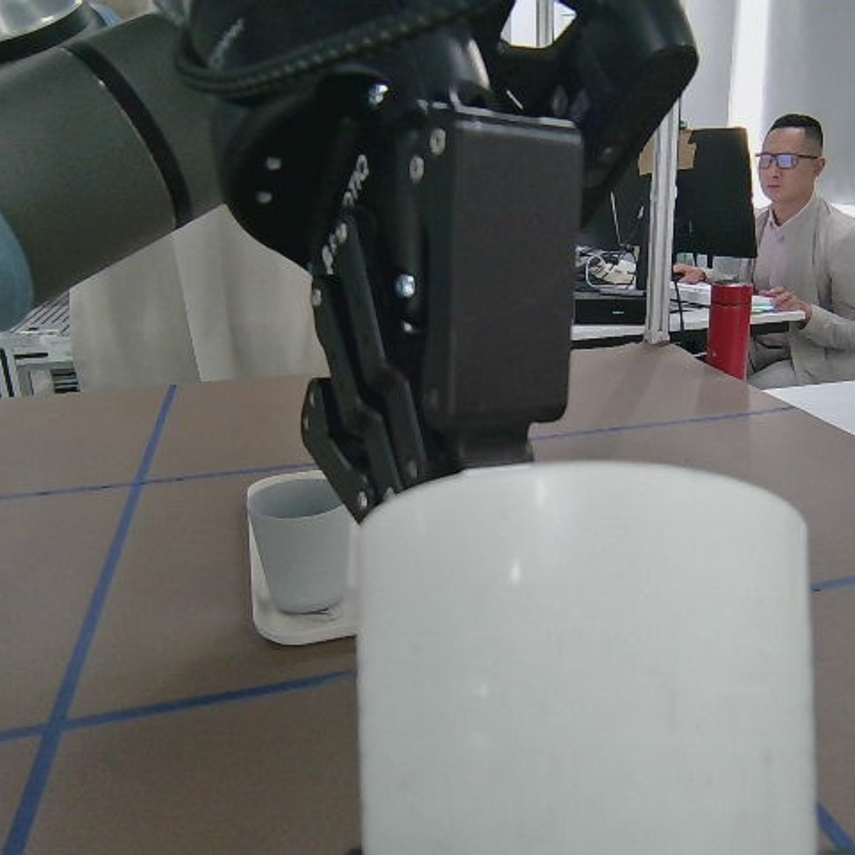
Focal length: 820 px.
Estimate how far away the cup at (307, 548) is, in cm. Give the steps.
Physical span ≈ 10.6 cm
Edges: (292, 474), (321, 610)
Span in the image = √((321 - 292)² + (610 - 474)²) = 139 px
Distance = focal length · physical span / span in the image = 820 · 10.6 / 139 = 62.5 cm
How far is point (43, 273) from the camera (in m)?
0.264
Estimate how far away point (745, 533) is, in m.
0.125
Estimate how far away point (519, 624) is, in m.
0.120
